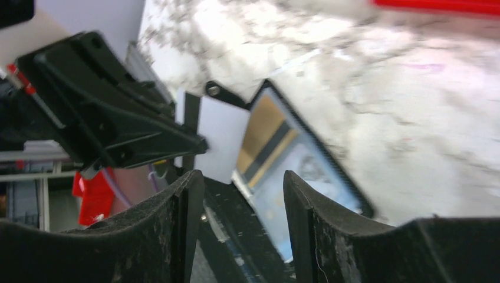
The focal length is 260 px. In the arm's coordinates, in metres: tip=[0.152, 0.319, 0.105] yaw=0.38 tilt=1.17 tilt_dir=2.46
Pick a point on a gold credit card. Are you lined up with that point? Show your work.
Gold credit card: pixel (269, 135)
Where the gripper would land if lowered vertically: (322, 170)
Offset right in the picture ≈ -0.058 m
Offset up in the picture ≈ 0.031 m
Picture right, in the arm's axes = (cos(yaw), sin(yaw)) = (cos(0.38), sin(0.38)) = (0.929, 0.371)
Picture up, in the arm's axes = (-sin(yaw), cos(yaw)) = (-0.371, 0.929)
Move = offset right × picture right + offset up × picture up = -0.058 × (0.929, 0.371) + 0.031 × (-0.371, 0.929) = (-0.065, 0.007) m
New position = tip + move = (0.152, 0.319) + (-0.065, 0.007) = (0.087, 0.326) m
Distance to move = √((-0.065)² + 0.007²) = 0.065 m
Lined up (within 0.02 m)? 0.065 ≥ 0.02, so no
